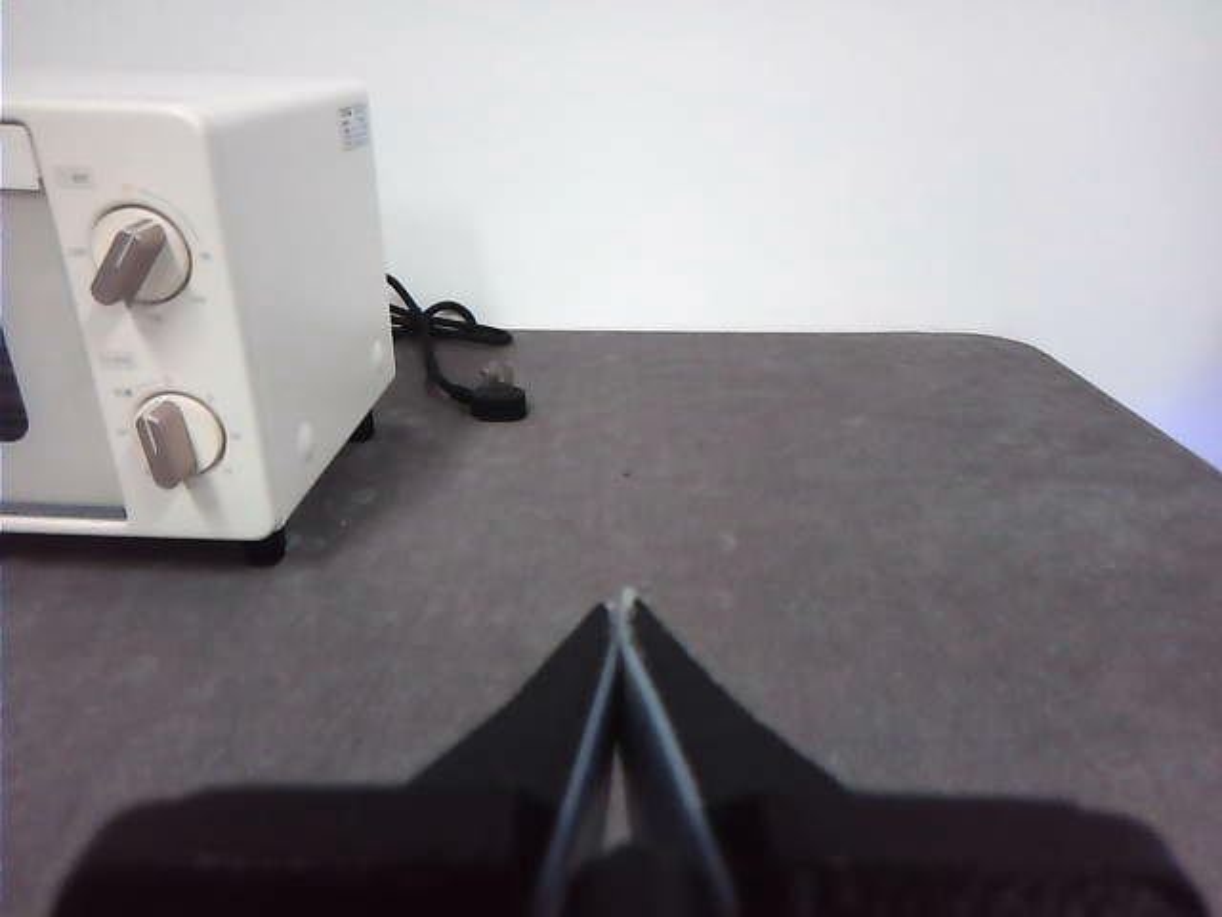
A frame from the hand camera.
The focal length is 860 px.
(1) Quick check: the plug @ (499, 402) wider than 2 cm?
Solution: Yes
